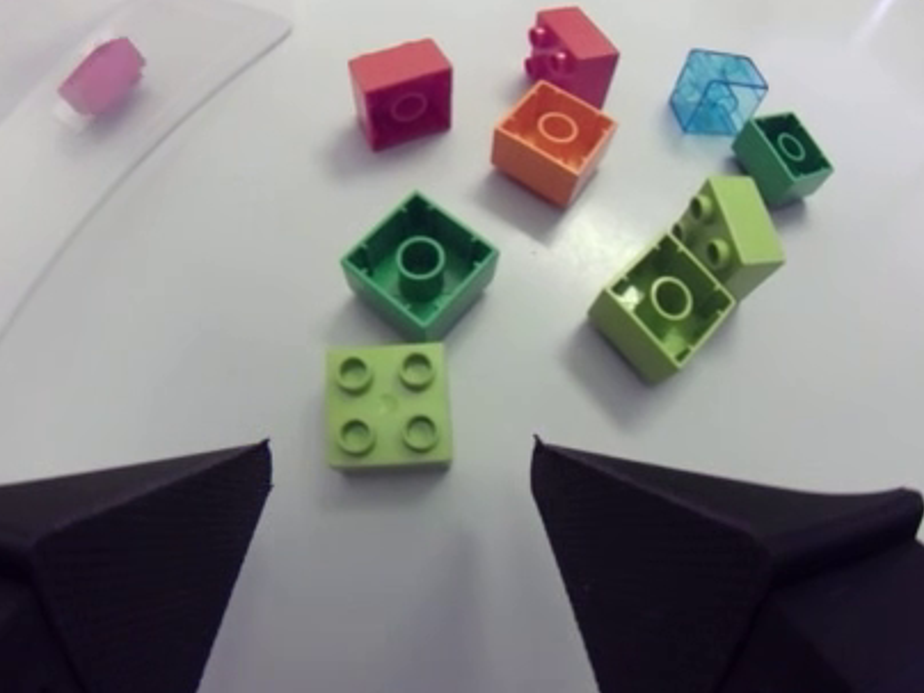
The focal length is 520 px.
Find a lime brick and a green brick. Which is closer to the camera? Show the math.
Lime brick: at (392, 401), depth ~ 13.0 cm
Green brick: at (421, 261), depth ~ 15.2 cm
Compare the depths: 13.0 < 15.2
Answer: lime brick
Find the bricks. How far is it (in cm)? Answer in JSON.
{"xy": [101, 78], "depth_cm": 19.5}
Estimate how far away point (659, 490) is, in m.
0.062
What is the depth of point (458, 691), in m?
0.117
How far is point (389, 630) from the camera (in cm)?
12.6
